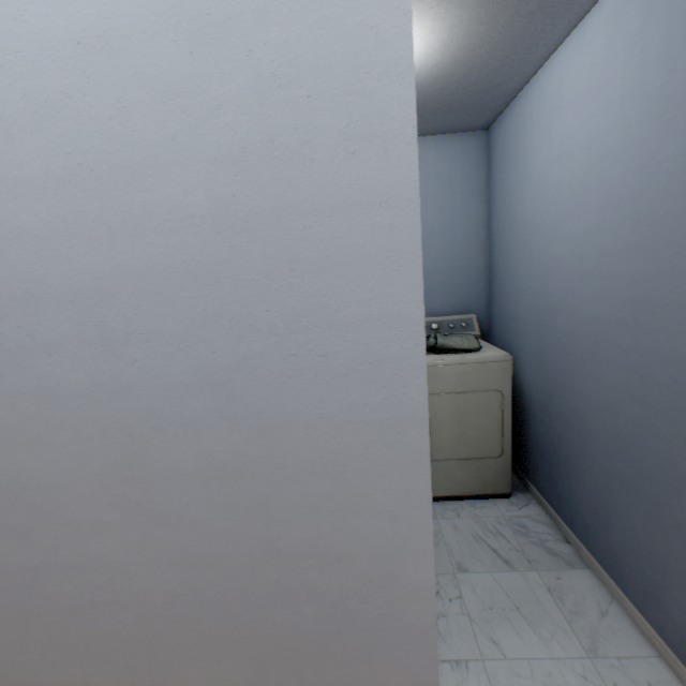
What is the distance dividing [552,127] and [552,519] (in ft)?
7.09

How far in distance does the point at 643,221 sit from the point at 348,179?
1.27 m

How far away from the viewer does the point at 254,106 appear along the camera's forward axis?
0.56m

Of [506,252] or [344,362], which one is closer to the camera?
[344,362]

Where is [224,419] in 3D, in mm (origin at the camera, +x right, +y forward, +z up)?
(-231, 668, -149)

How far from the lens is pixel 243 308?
0.63 metres

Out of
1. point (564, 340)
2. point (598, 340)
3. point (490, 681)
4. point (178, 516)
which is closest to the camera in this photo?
point (178, 516)

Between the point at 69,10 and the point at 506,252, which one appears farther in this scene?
the point at 506,252

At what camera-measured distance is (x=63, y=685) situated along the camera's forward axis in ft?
2.67

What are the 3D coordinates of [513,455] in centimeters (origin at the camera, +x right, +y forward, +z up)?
(125, 251, -82)

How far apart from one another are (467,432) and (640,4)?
202 centimetres

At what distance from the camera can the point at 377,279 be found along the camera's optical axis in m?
0.61

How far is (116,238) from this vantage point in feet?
2.01

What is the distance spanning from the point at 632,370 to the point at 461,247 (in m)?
1.64

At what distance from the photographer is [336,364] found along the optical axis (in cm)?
64

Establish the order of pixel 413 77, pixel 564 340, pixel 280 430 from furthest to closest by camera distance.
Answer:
1. pixel 564 340
2. pixel 280 430
3. pixel 413 77

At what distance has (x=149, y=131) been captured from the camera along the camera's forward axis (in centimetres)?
58

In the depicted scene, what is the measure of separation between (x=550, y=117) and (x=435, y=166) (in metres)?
0.95

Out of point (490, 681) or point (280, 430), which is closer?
point (280, 430)

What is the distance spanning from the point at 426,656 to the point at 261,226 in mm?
957

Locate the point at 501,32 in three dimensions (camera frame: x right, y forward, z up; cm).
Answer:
(69, 150, 136)

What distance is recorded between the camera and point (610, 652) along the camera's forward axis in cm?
133

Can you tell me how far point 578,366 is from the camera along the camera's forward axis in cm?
167
